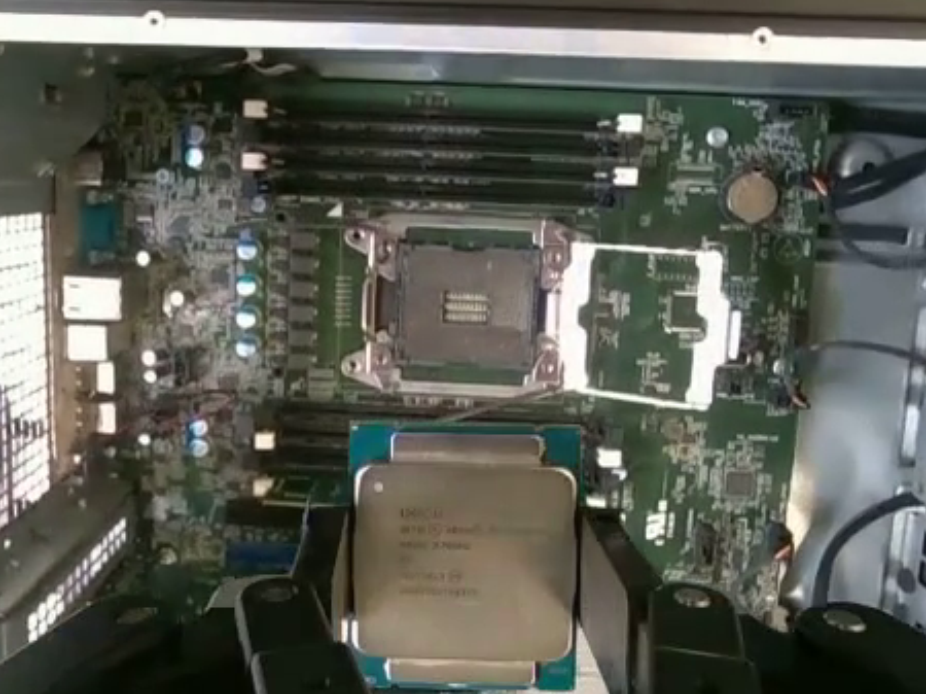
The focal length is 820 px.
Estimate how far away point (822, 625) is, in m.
0.108
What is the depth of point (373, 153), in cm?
33.6
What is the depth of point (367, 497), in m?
0.159
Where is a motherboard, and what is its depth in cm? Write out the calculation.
Pixel: (350, 252)
Edges: (133, 338), (799, 345)
Span in the image = √((799 - 133)² + (345 - 338)²) = 666 px
Actual span ≈ 28.3 cm
Distance = focal length · actual span / span in the image = 820 · 28.3 / 666 = 34.8 cm
